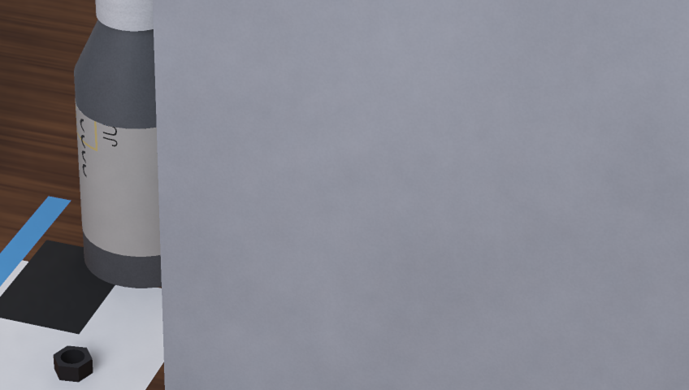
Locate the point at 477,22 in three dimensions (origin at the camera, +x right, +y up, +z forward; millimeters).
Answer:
(37, 48, 578)

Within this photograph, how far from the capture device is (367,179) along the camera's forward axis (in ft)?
2.031

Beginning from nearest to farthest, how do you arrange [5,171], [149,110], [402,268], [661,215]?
[661,215]
[402,268]
[149,110]
[5,171]

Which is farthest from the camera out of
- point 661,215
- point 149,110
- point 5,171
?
point 5,171

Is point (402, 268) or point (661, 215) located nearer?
point (661, 215)

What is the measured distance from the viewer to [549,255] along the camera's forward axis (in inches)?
23.93

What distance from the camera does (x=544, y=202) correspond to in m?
0.599

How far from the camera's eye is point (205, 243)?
655 mm

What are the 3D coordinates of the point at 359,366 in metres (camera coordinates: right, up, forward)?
(0.005, -0.054, 0.656)

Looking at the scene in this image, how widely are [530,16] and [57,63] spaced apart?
438mm

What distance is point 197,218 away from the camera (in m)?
0.651

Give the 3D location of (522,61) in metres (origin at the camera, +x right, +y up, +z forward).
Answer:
(0.050, 0.038, 0.579)

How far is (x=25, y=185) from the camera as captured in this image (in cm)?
87.4

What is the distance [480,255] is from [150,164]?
202 millimetres

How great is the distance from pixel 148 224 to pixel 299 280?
0.161 m

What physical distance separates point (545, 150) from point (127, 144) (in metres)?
0.232

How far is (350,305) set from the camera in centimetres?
64.5

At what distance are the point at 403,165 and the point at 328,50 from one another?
0.041 metres

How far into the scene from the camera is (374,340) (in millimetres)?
648

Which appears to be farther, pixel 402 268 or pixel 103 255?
pixel 103 255

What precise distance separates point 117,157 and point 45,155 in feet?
0.406

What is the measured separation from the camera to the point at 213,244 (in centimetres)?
65.4
